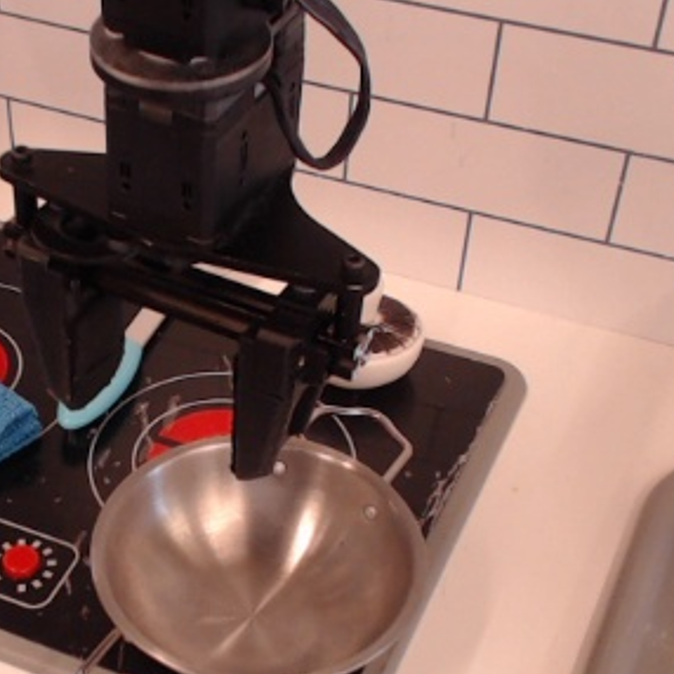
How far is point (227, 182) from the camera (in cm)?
32.4
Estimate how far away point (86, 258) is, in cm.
36.1
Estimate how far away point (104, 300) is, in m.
0.380
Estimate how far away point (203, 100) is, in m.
0.299
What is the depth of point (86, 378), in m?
0.387
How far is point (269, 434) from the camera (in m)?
0.353
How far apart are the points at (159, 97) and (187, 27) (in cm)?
1.5
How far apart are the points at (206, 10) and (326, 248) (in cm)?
6.5
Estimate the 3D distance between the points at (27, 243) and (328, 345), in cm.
8.1
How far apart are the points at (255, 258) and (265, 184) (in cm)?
2.5
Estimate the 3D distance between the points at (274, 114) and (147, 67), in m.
0.044
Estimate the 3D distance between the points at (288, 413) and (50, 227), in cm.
7.7
